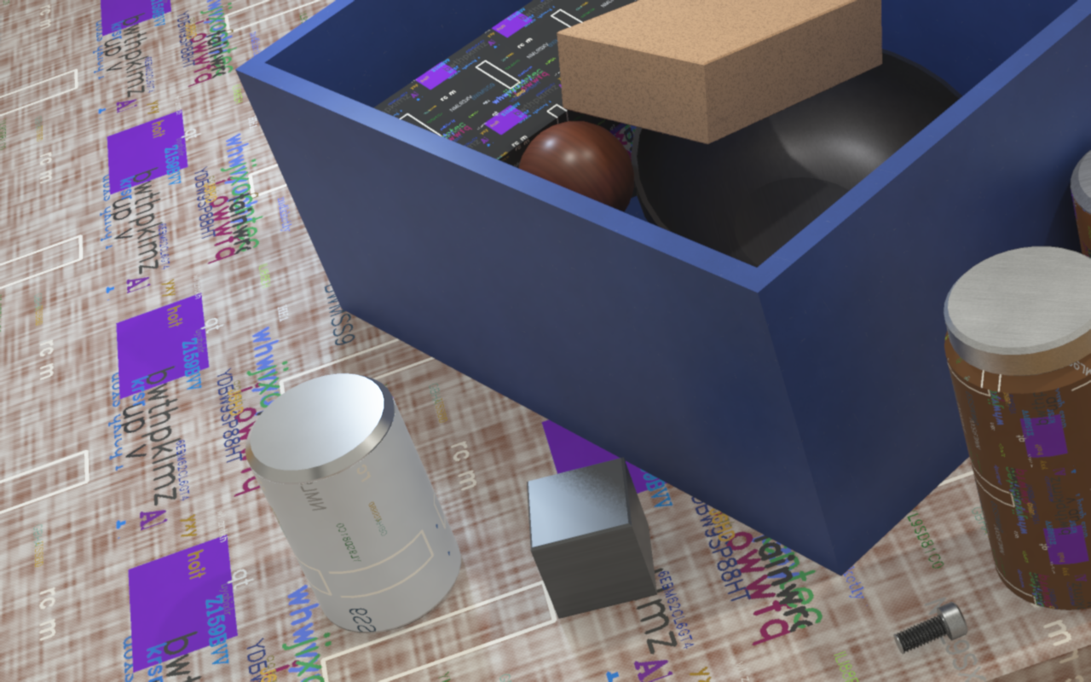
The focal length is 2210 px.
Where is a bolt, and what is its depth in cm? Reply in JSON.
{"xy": [933, 628], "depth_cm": 95.6}
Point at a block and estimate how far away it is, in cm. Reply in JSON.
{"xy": [591, 538], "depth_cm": 101.0}
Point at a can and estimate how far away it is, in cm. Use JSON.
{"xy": [355, 502], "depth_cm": 101.5}
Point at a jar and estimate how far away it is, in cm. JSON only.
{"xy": [1029, 414], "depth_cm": 88.0}
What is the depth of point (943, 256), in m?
0.984
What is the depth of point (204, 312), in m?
1.331
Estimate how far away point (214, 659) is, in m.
1.091
